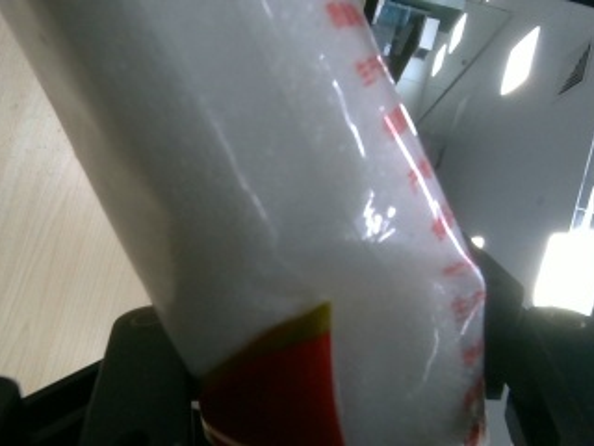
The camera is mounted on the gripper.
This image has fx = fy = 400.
Prompt: what is distance of the point at (56, 220) to the camera
Answer in inches. Just the number.
Response: 11.7

Prompt: Looking at this photo, what's the depth of the point at (429, 97)? Answer in inches. Just the number.
Response: 150.0

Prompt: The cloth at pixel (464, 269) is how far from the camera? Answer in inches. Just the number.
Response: not in the image

Prompt: Can you see the bag?
Response: yep

